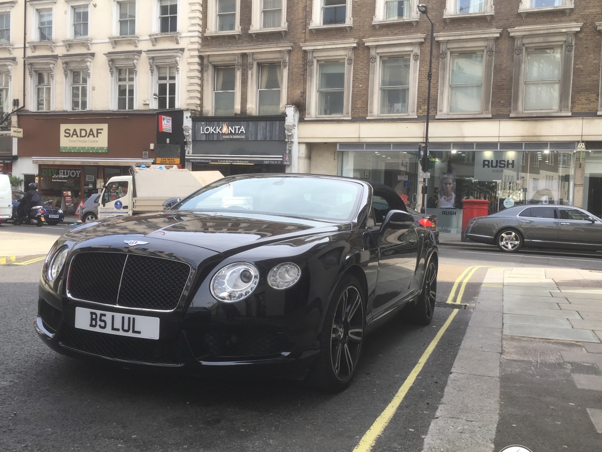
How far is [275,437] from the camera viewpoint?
3.09 metres

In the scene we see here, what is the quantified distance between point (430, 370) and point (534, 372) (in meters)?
0.77

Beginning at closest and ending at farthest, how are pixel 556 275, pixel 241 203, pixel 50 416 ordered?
1. pixel 50 416
2. pixel 241 203
3. pixel 556 275

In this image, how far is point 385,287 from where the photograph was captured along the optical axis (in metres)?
4.72

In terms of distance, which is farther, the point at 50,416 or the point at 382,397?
the point at 382,397

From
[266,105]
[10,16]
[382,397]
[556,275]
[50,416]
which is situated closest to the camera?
[50,416]

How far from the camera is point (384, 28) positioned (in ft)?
77.7

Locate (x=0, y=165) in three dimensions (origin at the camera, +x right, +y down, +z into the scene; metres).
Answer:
(-15.93, -3.18, 31.60)

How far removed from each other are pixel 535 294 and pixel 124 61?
2460 centimetres

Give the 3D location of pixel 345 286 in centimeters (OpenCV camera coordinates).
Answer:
(28, 38, 379)

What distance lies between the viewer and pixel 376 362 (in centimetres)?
473

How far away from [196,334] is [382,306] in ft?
6.39

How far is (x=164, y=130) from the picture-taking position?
26.8 meters

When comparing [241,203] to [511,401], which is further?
[241,203]

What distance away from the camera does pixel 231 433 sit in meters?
3.11

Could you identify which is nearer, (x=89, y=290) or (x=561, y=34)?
(x=89, y=290)

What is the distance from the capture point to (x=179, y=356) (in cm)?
324

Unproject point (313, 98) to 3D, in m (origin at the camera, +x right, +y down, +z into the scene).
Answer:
(0.53, -5.40, 25.02)

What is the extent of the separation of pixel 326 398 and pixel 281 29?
23.4m

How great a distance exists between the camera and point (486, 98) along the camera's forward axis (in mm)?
22279

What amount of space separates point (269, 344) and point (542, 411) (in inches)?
68.6

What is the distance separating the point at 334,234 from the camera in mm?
3874

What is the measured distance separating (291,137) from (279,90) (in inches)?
88.9
